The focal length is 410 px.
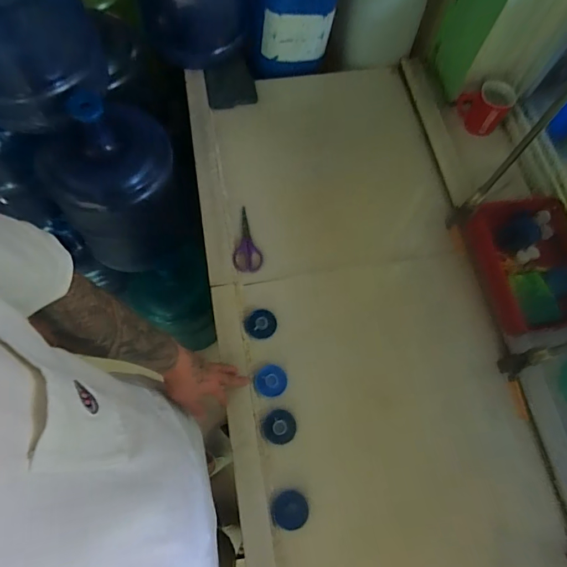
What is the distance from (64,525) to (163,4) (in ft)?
3.64

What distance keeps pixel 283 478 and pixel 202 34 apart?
3.306 ft

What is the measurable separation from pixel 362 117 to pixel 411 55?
232mm

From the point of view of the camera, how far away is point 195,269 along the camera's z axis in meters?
1.05

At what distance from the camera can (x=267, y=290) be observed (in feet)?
2.63

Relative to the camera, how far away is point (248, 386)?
71.4cm

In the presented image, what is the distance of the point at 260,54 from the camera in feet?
3.23

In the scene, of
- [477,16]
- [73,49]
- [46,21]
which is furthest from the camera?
[477,16]

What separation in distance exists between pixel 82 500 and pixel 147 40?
103.8 centimetres

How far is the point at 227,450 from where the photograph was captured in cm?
123.4

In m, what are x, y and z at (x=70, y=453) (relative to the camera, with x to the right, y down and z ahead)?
(-0.125, 0.100, 0.240)

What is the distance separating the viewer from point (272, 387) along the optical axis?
72.4 cm

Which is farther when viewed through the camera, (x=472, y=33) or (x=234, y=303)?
(x=472, y=33)

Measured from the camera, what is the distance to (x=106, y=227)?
0.87 metres

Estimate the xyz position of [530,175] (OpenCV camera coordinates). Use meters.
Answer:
(0.557, -0.243, 0.924)

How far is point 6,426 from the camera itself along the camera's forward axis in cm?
20.1

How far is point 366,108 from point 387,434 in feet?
2.45

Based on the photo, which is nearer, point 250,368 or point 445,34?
point 250,368

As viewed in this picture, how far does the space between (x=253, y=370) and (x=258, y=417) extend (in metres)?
0.08

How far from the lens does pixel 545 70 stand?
35.25 inches

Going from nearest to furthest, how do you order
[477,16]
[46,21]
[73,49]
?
1. [46,21]
2. [73,49]
3. [477,16]

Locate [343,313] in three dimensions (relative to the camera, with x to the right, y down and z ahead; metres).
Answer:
(0.119, 0.060, 0.818)

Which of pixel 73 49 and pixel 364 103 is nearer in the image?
pixel 73 49
